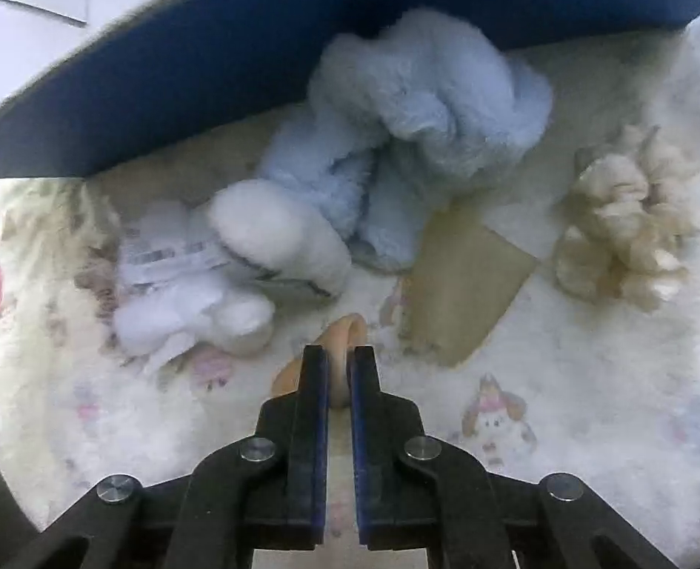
depth of the spot at pixel (x=447, y=339) ... 0.152 metres
estimated depth of the spot at pixel (x=527, y=349) ... 0.142 metres
distance the spot at pixel (x=240, y=429) to the spot at pixel (x=152, y=308) ... 0.061 metres
